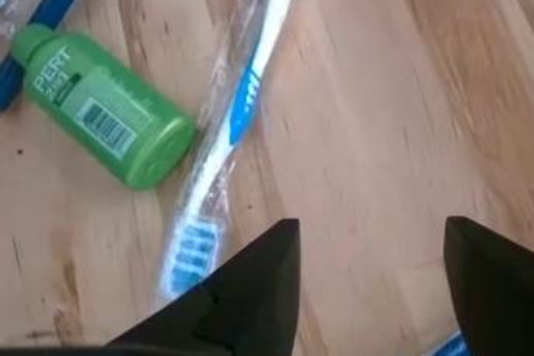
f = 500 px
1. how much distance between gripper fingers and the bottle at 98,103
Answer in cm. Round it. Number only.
15
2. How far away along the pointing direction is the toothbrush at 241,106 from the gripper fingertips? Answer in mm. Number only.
111
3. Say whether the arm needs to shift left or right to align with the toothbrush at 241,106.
left
